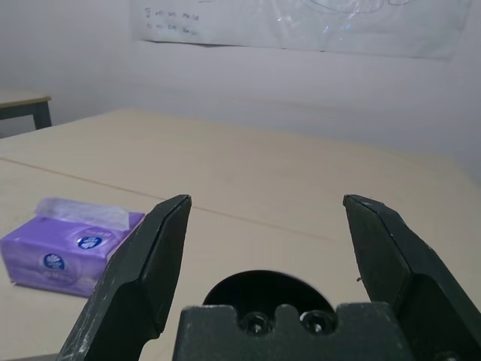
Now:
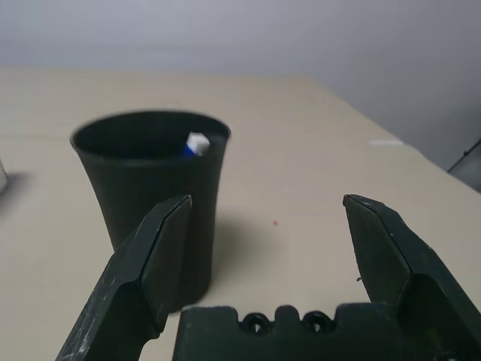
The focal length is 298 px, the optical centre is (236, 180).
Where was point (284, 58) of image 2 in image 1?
[422, 134]
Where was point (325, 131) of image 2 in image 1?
[458, 259]
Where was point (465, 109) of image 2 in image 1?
out of view
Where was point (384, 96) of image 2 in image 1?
out of view
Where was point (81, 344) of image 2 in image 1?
on the gripper
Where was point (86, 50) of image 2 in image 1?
[228, 106]
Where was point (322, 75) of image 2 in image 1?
[468, 158]
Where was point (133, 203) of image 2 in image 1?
out of view
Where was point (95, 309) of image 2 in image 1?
on the gripper
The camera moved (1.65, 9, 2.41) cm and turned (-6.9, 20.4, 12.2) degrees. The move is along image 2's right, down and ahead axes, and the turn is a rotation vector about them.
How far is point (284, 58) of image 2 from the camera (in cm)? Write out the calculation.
Match in image 1: (422, 134)
Lens distortion: small
Without the rotation = (422, 134) rotated by (6.9, -20.4, -12.2) degrees = (285, 81)
Disparity in y = 81 - 58 = 23 px
Pixels from centre = 81 - 180 = -99 px
Depth = (focal length × move down - pixels from centre × move ahead) / disparity = (298 × 9 - (-99) × 2.41) / 23 = (2682 - (-238.59)) / 23 = 2920.59 / 23 = 127.0 cm
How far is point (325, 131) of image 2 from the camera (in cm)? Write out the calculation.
Match in image 1: (458, 259)
Lens distortion: small
Without the rotation = (458, 259) rotated by (6.9, -20.4, -12.2) degrees = (327, 182)
Disparity in y = 182 - 131 = 51 px
Pixels from centre = 182 - 180 = 2 px
Depth = (focal length × move down - pixels from centre × move ahead) / disparity = (298 × 9 - 2 × 2.41) / 51 = (2682 - 4.82) / 51 = 2677.18 / 51 = 52.5 cm
